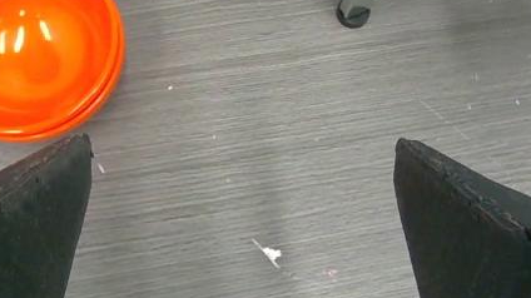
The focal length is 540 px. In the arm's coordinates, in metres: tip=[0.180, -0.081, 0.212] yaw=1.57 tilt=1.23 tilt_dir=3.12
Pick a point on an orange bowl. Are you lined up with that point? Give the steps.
Orange bowl: at (19, 38)
Where the gripper would land if it went straight down: (233, 226)
Offset right in the image ≈ -0.131 m
Offset up in the image ≈ 0.105 m
Image right, in the arm's axes = (cos(yaw), sin(yaw)) = (cos(1.57), sin(1.57)) = (0.001, 1.000)
Image up, in the arm's axes = (-sin(yaw), cos(yaw)) = (-1.000, 0.001)
Move = offset right × image right + offset up × image up = -0.131 × (0.001, 1.000) + 0.105 × (-1.000, 0.001) = (-0.105, -0.131) m
Goal = tip + move = (0.180, -0.081) + (-0.105, -0.131) = (0.075, -0.212) m
Distance to move = √((-0.105)² + (-0.131)²) = 0.168 m
Lined up (within 0.02 m)? 0.168 ≥ 0.02, so no
